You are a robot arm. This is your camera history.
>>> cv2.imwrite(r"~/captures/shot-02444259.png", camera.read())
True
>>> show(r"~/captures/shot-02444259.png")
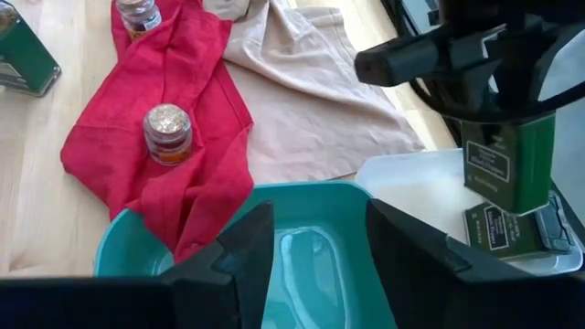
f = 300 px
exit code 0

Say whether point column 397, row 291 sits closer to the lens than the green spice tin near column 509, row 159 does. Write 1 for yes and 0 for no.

1

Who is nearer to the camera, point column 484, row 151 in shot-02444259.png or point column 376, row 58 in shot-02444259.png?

Point column 376, row 58 in shot-02444259.png.

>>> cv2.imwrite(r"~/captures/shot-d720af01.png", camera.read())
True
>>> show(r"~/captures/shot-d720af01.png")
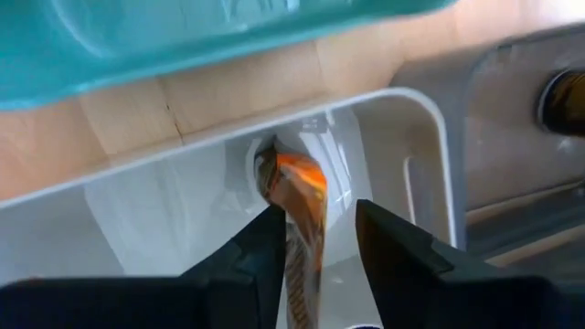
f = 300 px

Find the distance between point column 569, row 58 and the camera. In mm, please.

Roughly 207 mm.

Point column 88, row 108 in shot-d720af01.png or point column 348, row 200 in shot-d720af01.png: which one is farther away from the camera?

Point column 348, row 200 in shot-d720af01.png.

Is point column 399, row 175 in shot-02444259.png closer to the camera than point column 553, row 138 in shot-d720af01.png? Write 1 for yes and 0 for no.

0

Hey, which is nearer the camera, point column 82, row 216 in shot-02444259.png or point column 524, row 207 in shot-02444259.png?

Point column 524, row 207 in shot-02444259.png.

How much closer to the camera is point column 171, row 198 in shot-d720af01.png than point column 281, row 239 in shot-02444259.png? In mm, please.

97 mm.

